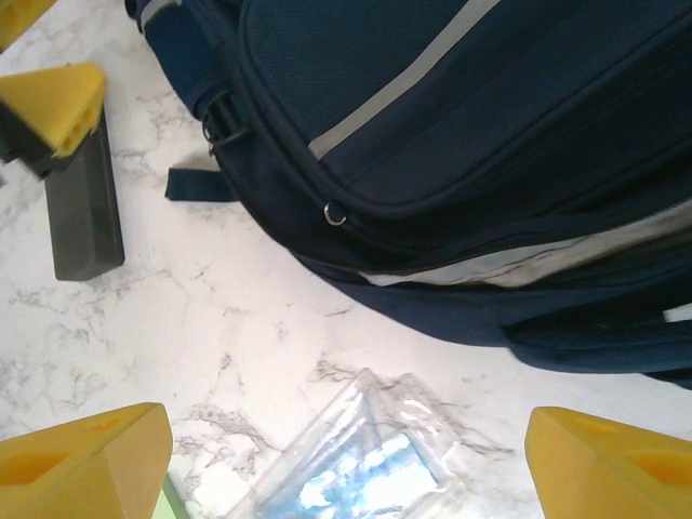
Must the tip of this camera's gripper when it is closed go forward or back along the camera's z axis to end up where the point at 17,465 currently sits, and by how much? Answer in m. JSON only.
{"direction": "back", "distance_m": 0.024}

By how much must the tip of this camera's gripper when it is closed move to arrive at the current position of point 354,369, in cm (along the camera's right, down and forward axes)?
(0.3, 3.4, 17.4)

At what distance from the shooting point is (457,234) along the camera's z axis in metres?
0.19

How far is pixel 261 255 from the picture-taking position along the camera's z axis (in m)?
0.31

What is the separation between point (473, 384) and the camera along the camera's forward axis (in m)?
0.23

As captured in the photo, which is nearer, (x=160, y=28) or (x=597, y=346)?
(x=597, y=346)

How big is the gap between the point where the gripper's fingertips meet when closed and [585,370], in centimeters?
11.2

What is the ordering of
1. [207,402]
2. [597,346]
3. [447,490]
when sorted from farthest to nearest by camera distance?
[207,402] → [447,490] → [597,346]

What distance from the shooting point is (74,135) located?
0.23 metres

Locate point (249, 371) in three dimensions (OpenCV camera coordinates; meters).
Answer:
(-0.072, 0.082, 0.308)

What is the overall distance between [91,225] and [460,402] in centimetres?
33.8

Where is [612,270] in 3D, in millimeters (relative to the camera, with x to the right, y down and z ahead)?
(98, 4, 156)

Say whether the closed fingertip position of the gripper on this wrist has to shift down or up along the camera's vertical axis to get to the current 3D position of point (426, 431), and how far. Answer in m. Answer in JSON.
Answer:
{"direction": "down", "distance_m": 0.064}

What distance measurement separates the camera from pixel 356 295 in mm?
212

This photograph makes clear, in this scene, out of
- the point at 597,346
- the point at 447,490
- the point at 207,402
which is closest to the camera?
the point at 597,346

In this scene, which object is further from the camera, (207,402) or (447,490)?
(207,402)

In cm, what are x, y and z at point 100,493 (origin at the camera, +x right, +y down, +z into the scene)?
(-4.1, 3.9, 6.9)

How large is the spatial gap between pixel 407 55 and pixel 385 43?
13 mm

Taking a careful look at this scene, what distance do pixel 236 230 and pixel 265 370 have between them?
106 mm

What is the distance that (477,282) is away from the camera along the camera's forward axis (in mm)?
178

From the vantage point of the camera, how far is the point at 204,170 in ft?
1.11

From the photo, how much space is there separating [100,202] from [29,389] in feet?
0.78

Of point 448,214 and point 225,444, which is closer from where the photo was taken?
point 448,214

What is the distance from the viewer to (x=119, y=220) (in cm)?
38.7

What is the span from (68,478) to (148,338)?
0.33 m

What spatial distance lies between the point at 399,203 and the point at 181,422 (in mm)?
266

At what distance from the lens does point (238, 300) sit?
1.038 ft
